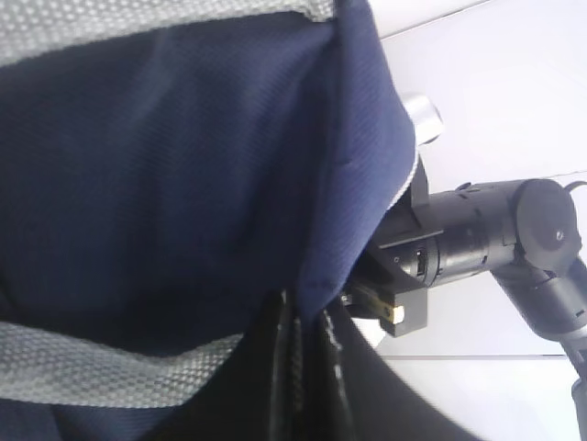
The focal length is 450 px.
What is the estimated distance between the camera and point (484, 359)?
0.831 m

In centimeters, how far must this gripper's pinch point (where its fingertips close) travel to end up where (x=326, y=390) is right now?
4.4

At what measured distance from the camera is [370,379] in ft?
0.251

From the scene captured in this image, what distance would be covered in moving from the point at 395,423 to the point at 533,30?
0.777 m

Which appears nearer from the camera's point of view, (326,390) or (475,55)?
(326,390)

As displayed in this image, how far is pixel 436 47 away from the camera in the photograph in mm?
760

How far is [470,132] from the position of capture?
74.2cm

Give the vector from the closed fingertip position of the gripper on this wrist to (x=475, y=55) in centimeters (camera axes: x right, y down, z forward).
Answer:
(29.0, -27.6, 61.2)

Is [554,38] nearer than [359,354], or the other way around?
[359,354]

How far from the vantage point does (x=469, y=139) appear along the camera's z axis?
2.439 feet

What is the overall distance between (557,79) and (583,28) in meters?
0.076

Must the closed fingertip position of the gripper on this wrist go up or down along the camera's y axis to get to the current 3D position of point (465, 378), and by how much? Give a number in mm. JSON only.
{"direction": "down", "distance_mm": 289}

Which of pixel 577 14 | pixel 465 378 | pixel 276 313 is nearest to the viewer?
pixel 276 313

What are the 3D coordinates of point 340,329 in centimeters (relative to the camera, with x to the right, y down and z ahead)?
(1.0, 2.6, 9.4)

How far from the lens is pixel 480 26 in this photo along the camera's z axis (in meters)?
0.726

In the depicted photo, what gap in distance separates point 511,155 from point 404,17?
0.288 m

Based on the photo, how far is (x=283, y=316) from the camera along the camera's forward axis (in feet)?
0.327

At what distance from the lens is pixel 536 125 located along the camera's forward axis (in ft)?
2.293

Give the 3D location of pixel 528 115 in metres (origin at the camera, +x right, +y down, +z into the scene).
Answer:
(0.363, -0.139, 0.703)

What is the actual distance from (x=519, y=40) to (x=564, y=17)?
2.54 inches

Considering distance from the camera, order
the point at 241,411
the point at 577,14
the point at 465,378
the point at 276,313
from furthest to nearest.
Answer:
1. the point at 465,378
2. the point at 577,14
3. the point at 276,313
4. the point at 241,411

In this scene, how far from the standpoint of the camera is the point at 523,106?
70.6 cm

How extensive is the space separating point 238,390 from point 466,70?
2.523ft

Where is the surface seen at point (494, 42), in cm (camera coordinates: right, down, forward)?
(31.7, -25.6, 71.8)

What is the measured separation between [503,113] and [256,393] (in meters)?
0.750

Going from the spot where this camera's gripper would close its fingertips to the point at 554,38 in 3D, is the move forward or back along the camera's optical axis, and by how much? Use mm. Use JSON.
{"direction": "forward", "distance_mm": 560}
